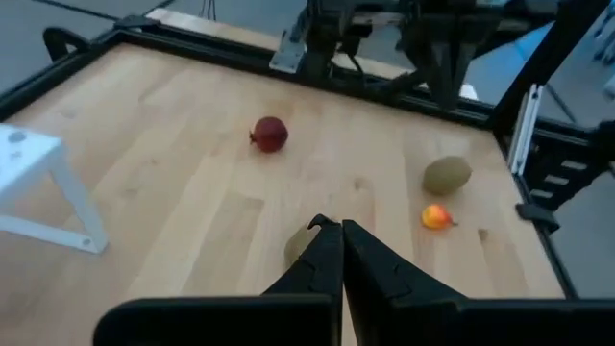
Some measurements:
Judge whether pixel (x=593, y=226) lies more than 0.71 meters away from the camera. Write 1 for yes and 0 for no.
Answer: 1
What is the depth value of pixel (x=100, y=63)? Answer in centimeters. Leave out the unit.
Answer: 51.4
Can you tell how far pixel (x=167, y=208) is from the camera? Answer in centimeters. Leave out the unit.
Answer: 35.0
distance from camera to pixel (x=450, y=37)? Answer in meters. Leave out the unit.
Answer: 0.269
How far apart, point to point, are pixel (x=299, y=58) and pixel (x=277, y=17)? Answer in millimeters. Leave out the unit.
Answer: 2655
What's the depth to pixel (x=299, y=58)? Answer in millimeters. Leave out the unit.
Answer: 601
